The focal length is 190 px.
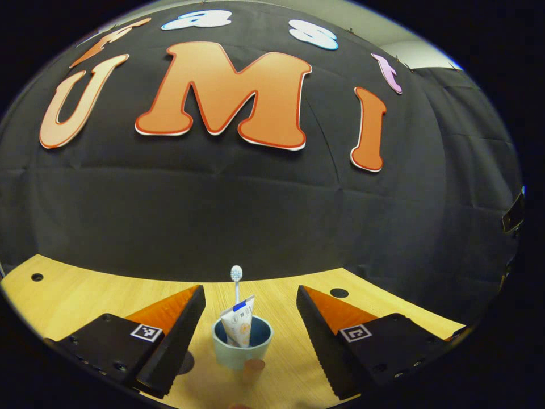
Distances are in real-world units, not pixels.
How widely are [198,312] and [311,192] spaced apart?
41.1 cm

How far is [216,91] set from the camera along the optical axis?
29.7 cm

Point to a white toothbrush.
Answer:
(235,278)

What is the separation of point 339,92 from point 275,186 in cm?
38.2

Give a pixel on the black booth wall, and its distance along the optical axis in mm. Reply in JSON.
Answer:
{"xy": [240, 216], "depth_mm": 401}

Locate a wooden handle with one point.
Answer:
(252, 367)

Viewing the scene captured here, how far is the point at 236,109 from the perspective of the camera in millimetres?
325

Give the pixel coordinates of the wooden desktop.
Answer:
[76,295]

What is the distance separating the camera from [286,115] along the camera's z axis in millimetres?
372

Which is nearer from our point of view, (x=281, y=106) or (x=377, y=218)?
(x=281, y=106)

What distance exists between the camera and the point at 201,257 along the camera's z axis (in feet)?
1.28

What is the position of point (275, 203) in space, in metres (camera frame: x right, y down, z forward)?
(0.006, -0.004, 0.428)

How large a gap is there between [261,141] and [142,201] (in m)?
0.29

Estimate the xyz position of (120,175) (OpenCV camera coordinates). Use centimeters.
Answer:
(-30.7, -7.1, 27.0)

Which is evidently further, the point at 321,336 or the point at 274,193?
the point at 274,193

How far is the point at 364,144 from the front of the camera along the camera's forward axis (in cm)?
49.5

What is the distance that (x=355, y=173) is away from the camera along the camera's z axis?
51.4 cm

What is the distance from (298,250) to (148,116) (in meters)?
0.53

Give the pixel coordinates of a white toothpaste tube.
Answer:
(239, 326)

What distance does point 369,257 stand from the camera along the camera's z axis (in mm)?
682

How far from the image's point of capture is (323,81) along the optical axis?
386 millimetres

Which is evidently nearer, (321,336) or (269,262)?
(321,336)
